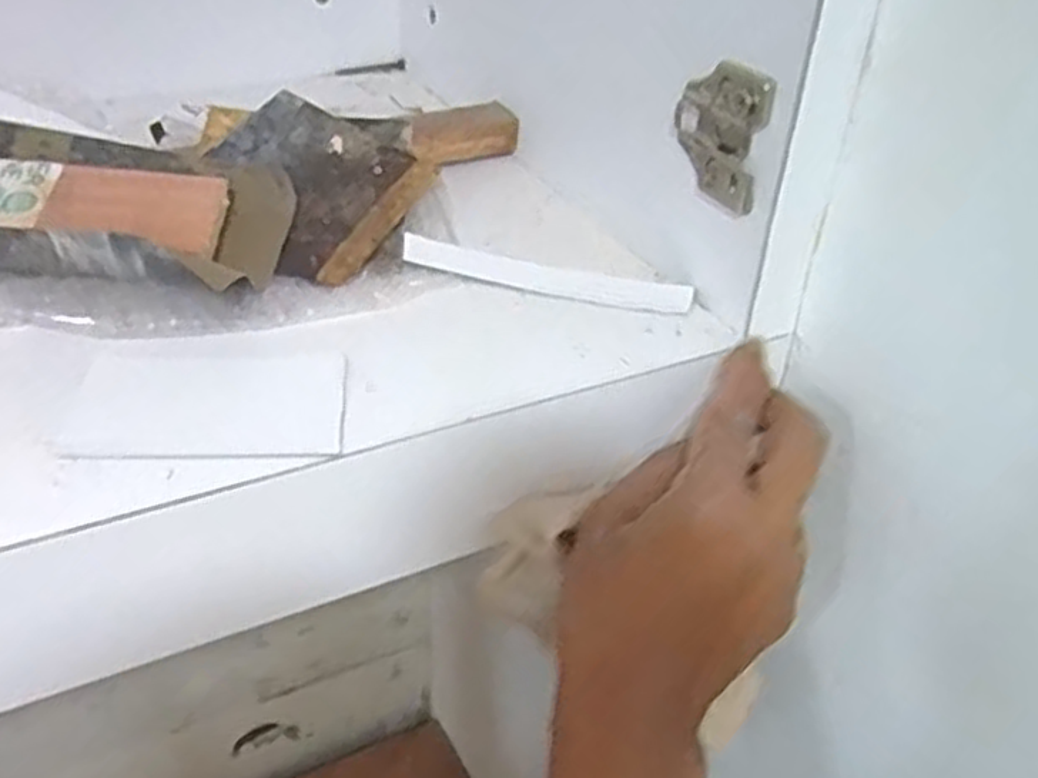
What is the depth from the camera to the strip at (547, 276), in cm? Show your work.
Edge pixels: (400, 249), (692, 306)
Real size parallel to the image plane ~ 13.2 cm
Size in the image = sqrt((692 - 400)**2 + (306 - 249)**2) = 298 px
Focal length ~ 950 px
Depth = focal length * real size / size in the image = 950 * 13.2 / 298 = 42.1 cm
